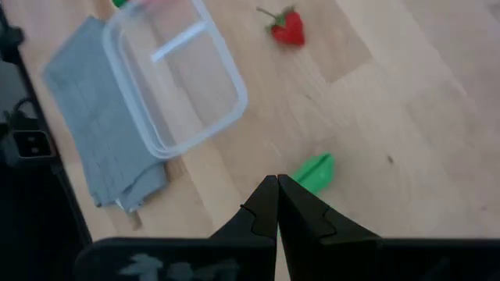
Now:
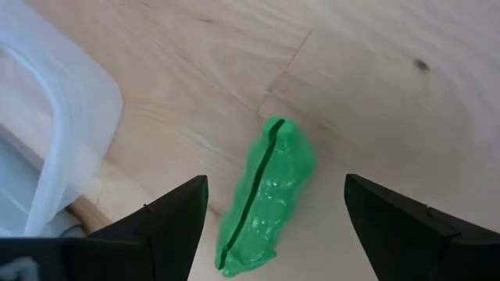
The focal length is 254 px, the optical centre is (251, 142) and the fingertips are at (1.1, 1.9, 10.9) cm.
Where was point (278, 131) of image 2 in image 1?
[326, 158]
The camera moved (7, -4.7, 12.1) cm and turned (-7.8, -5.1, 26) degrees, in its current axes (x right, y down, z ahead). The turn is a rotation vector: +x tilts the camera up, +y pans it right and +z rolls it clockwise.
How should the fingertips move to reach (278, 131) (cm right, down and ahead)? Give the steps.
Match in image 1: (326, 158)
Lens distortion: small
With the camera's turn undone = (326, 158) rotated by (7.8, 5.1, -26) degrees = (343, 83)
Parallax in x = 343 - 278 = 65 px
Pixels from centre = 343 - 251 = 92 px
Depth = (focal length * move right - pixels from centre * move ahead) / parallax = (254 * 7 - 92 * 12.1) / 65 = (1778 - 1113.2) / 65 = 664.8 / 65 = 10.2 cm
Right of the camera = (x - centre x) * depth / focal length = (278 - 251) * 10.2 / 254 = 1.1 cm
Down from the camera = (y - centre y) * depth / focal length = (131 - 142) * 10.2 / 254 = -0.4 cm
From the fingertips = (right, down, depth) - fingertips = (1.1, -0.4, 10.2) - (1.1, 1.9, 10.9) = (0.0, -2.3, -0.7) cm
Would closing now pinch that exact spot? no
